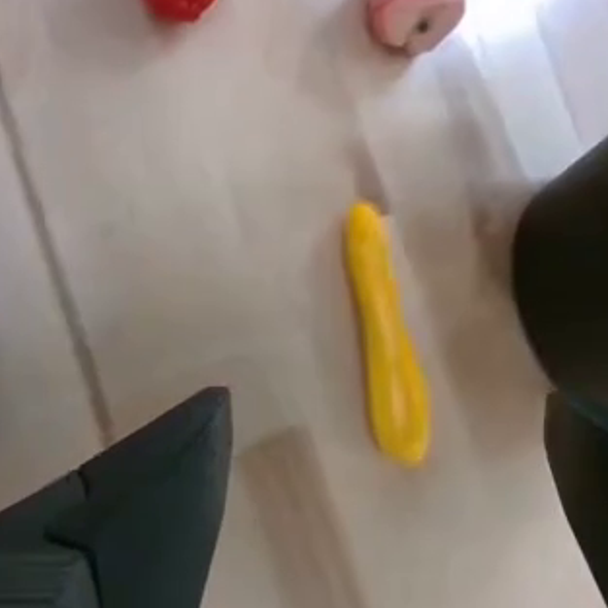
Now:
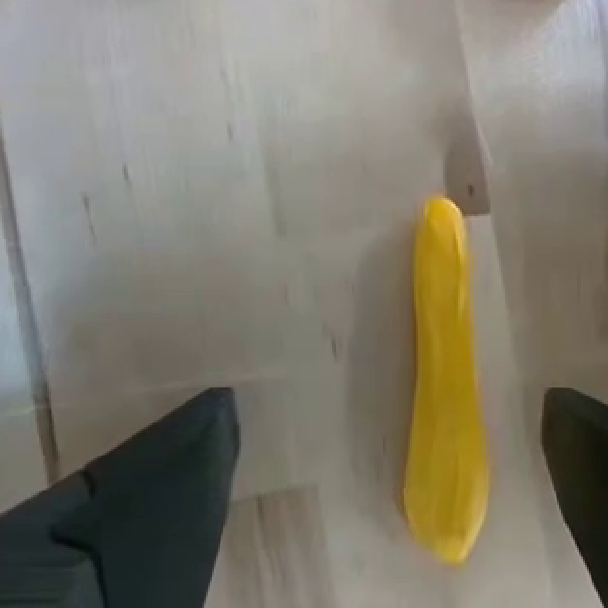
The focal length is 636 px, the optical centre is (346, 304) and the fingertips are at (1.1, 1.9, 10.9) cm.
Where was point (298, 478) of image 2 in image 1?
[291, 421]
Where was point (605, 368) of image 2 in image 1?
[485, 316]
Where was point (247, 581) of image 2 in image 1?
[265, 506]
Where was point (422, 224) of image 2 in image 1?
[349, 224]
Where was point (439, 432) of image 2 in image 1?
[391, 370]
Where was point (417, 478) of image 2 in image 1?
[380, 407]
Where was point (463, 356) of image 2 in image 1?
[395, 311]
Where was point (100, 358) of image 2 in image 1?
[132, 348]
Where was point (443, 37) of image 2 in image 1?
[339, 94]
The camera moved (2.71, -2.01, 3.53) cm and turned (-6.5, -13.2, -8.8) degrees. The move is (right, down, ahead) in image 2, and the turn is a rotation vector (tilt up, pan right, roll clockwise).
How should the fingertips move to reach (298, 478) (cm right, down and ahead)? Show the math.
Match in image 1: (291, 421)
Lens distortion: small
Without the rotation = (291, 421) rotated by (6.5, 13.2, 8.8) degrees = (426, 349)
Disparity in y = 349 − 478 = -129 px
Pixels from centre = 349 − 304 = 45 px
Depth = (focal length × move down − pixels from centre × move ahead) / disparity = (636 × (-2.01) − 45 × 3.53) / (-129) = (-1278.36 − 158.85) / (-129) = -1437.21 / (-129) = 11.1 cm
Right of the camera = (x − centre x) × depth / focal length = (298 − 346) × 11.1 / 636 = -0.8 cm
Down from the camera = (y − centre y) × depth / focal length = (478 − 304) × 11.1 / 636 = 3.0 cm
From the fingertips = (right, down, depth) − fingertips = (-0.8, 3.0, 11.1) − (1.1, 1.9, 10.9) = (-1.9, 1.1, 0.2) cm
If I closed now, would that point be between the fingertips? maybe
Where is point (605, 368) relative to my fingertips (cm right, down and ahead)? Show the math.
Match in image 1: (485, 316)
Lens distortion: small
Without the rotation = (485, 316) rotated by (6.5, 13.2, 8.8) degrees = (652, 277)
Disparity in y = 277 − 368 = -91 px
Pixels from centre = 277 − 304 = -27 px
Depth = (focal length × move down − pixels from centre × move ahead) / disparity = (636 × (-2.01) − (-27) × 3.53) / (-91) = (-1278.36 − (-95.31)) / (-91) = -1183.05 / (-91) = 13.0 cm
Right of the camera = (x − centre x) × depth / focal length = (605 − 346) × 13.0 / 636 = 5.3 cm
Down from the camera = (y − centre y) × depth / focal length = (368 − 304) × 13.0 / 636 = 1.3 cm
From the fingertips = (right, down, depth) − fingertips = (5.3, 1.3, 13.0) − (1.1, 1.9, 10.9) = (4.2, -0.6, 2.1) cm
If I closed now, would that point be between the fingertips? no
